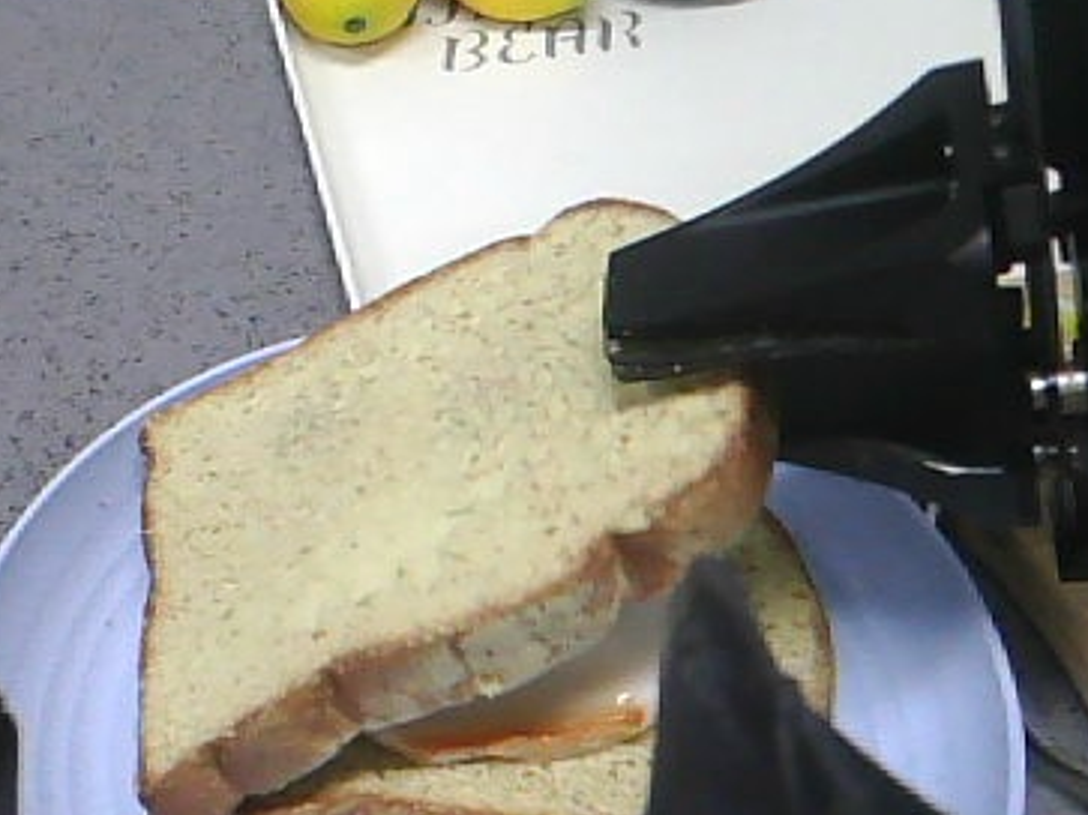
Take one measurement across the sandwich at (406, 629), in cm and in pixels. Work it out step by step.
True size ≈ 13.3 cm
Edges: (142, 755), (773, 454)
Size in the image = √((773 − 142)² + (755 − 454)²) = 699 px
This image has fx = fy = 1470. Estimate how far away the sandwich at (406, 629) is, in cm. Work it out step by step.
Depth = focal length × true size / size in the image = 1470 × 13.3 / 699 = 28.0 cm
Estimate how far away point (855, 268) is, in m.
0.244
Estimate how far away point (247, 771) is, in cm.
28.5
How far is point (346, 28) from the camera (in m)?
0.553
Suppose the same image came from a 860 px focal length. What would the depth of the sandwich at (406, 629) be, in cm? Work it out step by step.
Depth = focal length × true size / size in the image = 860 × 13.3 / 699 = 16.4 cm
